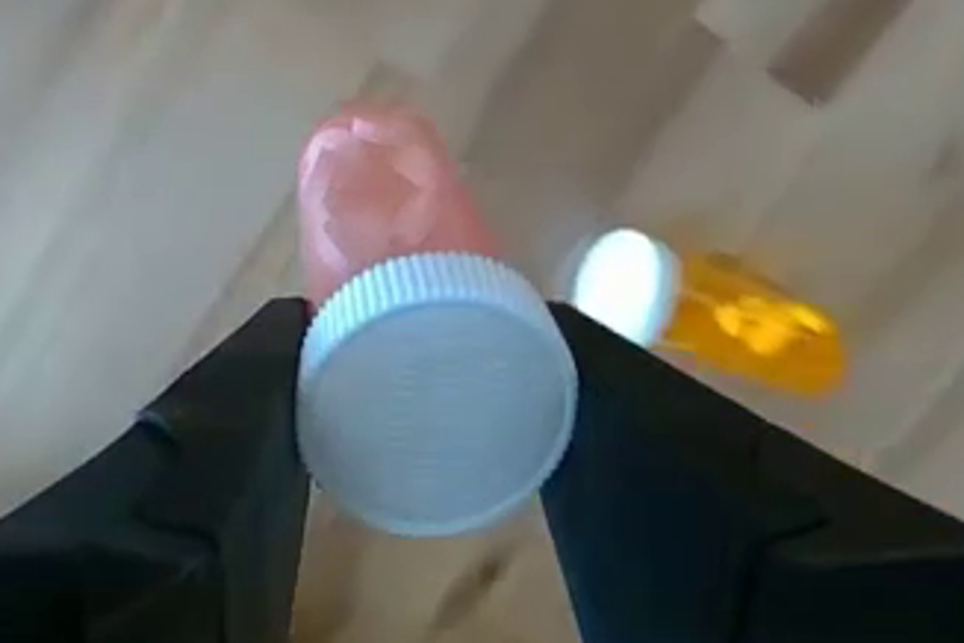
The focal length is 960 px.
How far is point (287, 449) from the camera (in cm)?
8.1
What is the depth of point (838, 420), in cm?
27.3
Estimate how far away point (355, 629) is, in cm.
26.7
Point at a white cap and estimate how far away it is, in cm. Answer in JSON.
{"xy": [437, 381], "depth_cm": 8.3}
